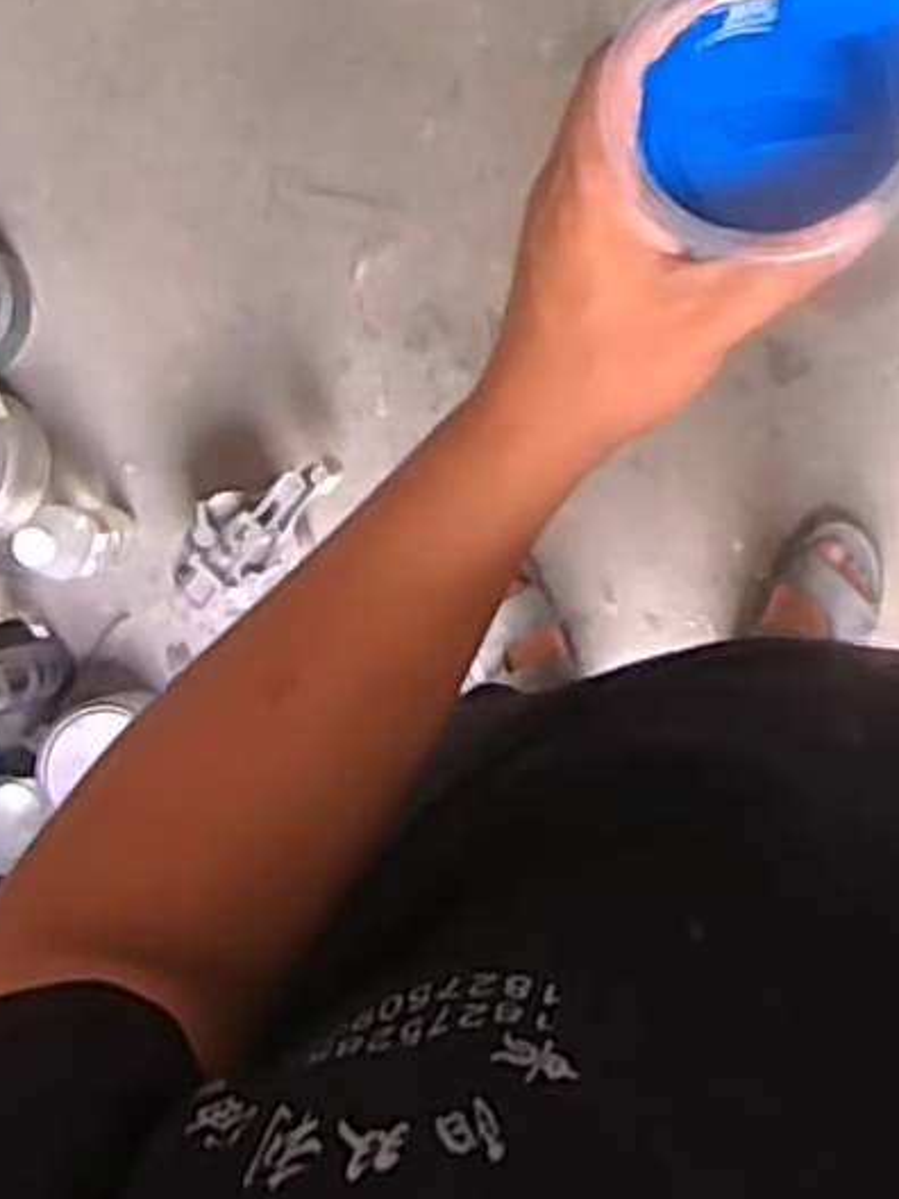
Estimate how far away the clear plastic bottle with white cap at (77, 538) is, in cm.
125.7
